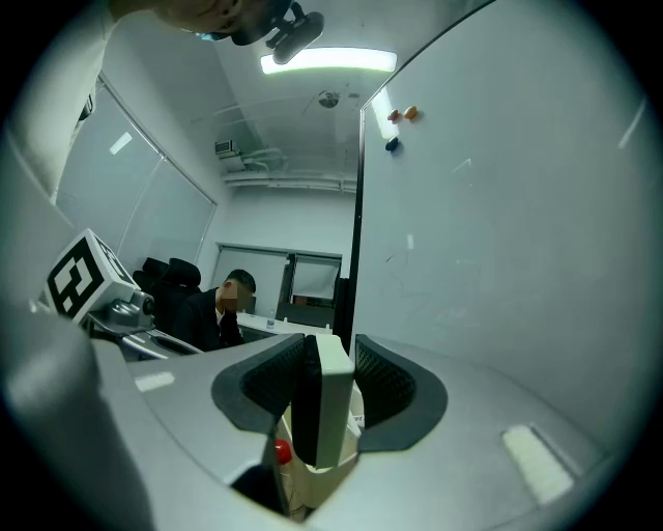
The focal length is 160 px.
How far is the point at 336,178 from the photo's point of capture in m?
2.031

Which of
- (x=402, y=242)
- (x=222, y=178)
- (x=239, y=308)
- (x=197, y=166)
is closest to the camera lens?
(x=402, y=242)

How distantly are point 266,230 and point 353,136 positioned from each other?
1904 mm

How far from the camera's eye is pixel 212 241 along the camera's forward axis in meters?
2.186

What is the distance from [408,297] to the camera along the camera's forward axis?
6.28 inches

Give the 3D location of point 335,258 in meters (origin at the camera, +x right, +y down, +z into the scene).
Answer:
(0.051, -0.039, 2.271)

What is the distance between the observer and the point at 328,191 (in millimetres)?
2400

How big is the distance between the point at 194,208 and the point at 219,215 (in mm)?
503

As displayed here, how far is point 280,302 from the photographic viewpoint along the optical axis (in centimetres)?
195.2

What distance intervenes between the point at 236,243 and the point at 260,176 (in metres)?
1.099

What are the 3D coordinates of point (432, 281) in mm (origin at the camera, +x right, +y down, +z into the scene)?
(100, 20, 139)

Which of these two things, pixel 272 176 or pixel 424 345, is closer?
pixel 424 345

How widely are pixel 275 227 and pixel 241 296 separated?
1.609 metres

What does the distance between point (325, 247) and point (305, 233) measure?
1.220 feet

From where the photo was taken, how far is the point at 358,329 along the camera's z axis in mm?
219

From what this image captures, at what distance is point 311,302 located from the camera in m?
2.219

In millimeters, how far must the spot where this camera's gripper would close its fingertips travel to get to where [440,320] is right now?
107

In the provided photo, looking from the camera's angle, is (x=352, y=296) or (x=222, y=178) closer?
(x=352, y=296)

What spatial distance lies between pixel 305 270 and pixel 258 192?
1.607m

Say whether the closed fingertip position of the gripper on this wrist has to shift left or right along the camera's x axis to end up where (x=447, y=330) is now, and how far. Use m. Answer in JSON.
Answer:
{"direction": "right", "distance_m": 0.108}

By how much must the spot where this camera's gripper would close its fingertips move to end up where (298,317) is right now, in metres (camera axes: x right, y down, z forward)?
(-0.405, 0.657, 1.776)

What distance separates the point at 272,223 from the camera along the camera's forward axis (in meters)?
2.301

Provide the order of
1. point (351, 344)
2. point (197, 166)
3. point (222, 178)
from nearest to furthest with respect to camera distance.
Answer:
point (351, 344) < point (197, 166) < point (222, 178)

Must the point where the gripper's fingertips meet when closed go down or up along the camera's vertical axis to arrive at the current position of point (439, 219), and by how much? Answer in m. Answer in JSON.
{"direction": "up", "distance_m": 0.097}

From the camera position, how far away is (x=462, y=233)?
0.390 feet

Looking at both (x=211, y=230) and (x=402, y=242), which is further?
(x=211, y=230)

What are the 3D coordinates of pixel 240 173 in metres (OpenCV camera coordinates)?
(-1.481, -1.432, 2.152)
